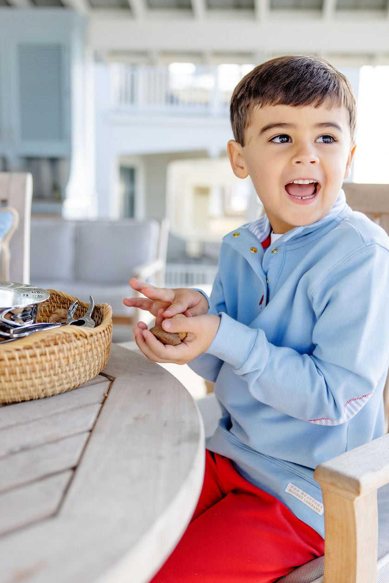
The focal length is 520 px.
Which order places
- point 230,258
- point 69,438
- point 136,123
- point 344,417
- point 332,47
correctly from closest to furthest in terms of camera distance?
point 69,438 → point 344,417 → point 230,258 → point 332,47 → point 136,123

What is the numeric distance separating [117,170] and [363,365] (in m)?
7.88

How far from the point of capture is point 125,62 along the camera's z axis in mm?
5519

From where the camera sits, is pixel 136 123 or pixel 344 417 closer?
pixel 344 417

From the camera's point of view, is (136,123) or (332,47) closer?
(332,47)

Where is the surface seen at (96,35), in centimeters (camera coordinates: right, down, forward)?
(-97, -255, 521)

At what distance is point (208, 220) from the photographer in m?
12.3

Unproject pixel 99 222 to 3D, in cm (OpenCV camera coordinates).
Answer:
(-68, -49, 375)

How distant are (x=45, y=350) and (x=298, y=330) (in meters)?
0.41

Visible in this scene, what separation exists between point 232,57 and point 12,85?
86.0 inches

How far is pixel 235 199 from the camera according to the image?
13.6 meters

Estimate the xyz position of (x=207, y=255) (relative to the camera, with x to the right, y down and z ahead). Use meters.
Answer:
(0.26, -0.68, 9.86)

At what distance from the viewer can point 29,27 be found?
502 cm

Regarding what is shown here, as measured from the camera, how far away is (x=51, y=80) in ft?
16.5

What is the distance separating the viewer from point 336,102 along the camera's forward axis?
0.82m

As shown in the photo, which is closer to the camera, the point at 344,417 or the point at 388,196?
the point at 344,417

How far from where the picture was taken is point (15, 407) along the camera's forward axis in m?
0.59

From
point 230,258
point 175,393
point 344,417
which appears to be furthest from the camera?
point 230,258

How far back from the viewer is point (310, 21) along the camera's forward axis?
15.8ft

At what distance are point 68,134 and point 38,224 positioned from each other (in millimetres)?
1655

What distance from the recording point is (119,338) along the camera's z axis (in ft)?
11.1

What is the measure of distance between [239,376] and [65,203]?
4.47 m

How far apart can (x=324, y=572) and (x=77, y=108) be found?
515cm
